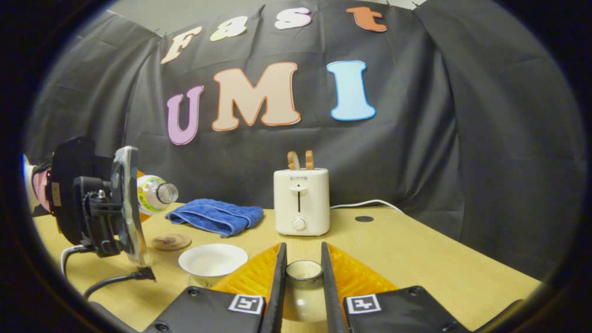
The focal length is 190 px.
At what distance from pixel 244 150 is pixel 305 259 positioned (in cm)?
60.9

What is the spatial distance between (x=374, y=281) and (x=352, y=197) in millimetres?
667

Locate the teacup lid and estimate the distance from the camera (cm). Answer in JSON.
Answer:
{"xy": [303, 291], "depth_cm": 10.2}

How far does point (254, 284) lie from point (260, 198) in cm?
74.1

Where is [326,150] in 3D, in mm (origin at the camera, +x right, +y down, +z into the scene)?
(125, -73, 752)

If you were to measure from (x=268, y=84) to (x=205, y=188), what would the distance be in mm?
629

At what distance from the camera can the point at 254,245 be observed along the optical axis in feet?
1.283

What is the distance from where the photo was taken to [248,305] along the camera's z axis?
58mm

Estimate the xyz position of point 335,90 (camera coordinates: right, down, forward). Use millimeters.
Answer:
(164, -365, 726)

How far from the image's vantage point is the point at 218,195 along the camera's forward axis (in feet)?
2.750

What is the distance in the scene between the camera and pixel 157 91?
874 mm

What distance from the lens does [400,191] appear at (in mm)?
671

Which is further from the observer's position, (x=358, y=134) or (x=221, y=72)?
(x=221, y=72)

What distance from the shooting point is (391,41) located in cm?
65.6

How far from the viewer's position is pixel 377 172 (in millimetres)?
692

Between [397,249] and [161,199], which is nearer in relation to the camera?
[161,199]

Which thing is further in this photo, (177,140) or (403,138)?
(177,140)

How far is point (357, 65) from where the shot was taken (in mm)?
699
